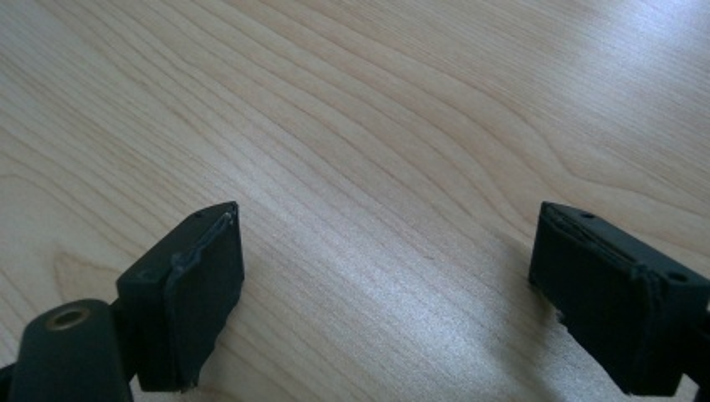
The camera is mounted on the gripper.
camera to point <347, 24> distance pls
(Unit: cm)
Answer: Roughly 15.5 cm from the viewpoint.
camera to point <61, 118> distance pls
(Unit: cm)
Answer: Roughly 13.2 cm from the viewpoint.
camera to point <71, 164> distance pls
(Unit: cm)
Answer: Roughly 12.2 cm from the viewpoint.
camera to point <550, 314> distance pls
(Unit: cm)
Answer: Roughly 9.8 cm from the viewpoint.
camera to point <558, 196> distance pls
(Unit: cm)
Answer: Roughly 11.4 cm from the viewpoint.
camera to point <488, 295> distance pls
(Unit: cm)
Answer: Roughly 10.0 cm from the viewpoint.
